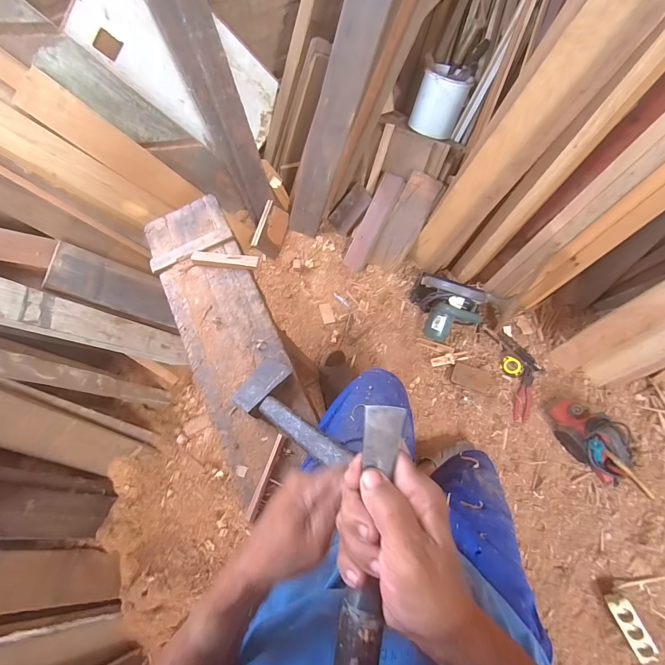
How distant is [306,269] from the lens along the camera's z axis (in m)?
1.405

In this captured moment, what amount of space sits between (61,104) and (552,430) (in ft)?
5.726

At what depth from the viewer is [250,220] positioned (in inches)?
56.78

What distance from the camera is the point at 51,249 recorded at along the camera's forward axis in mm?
978

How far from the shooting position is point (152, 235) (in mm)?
824

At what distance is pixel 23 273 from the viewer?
943 mm

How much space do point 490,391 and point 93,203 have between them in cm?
139.4

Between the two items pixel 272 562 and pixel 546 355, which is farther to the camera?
pixel 546 355

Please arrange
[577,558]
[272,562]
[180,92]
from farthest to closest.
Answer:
[180,92] → [577,558] → [272,562]

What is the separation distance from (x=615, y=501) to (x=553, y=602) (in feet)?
1.172

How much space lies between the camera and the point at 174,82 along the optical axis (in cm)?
120.3

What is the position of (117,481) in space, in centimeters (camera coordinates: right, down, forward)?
(-60.6, 42.0, 98.4)

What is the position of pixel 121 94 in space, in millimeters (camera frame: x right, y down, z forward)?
(-636, -716, 1053)

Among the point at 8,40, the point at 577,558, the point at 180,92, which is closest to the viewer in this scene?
the point at 8,40

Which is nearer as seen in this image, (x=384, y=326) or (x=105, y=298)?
(x=105, y=298)

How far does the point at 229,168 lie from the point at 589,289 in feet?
4.448

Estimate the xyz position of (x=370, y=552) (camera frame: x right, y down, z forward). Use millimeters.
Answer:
(26, 153, 244)

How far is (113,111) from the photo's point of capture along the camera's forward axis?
1057 mm

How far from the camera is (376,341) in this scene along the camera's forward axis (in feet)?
4.339

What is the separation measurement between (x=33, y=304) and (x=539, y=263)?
138.9 cm

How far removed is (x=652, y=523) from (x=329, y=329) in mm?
1186

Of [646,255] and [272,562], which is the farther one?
[646,255]

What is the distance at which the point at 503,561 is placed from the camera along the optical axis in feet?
1.670
